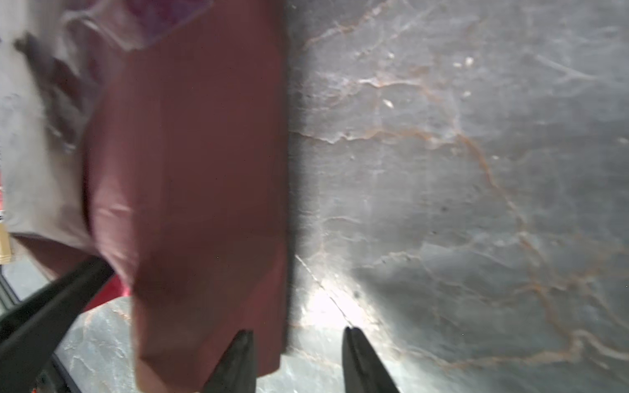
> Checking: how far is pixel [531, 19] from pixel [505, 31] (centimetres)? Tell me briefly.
Straight-line distance, pixel [531, 19] to pixel [505, 31]: 0.6 cm.
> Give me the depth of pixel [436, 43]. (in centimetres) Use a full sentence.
Pixel [436, 43] appears at a camera distance of 9.9 cm.
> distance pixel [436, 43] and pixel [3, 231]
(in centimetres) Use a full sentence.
The estimated distance from pixel [3, 231] to pixel [436, 43] is 67.7 cm.
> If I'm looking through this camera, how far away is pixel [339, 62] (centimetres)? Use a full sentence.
The z-distance from the camera to pixel [339, 62] is 11.8 cm.
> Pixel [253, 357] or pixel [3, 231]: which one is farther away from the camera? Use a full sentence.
Seen from the camera, of pixel [253, 357] and pixel [3, 231] the further one is pixel [3, 231].
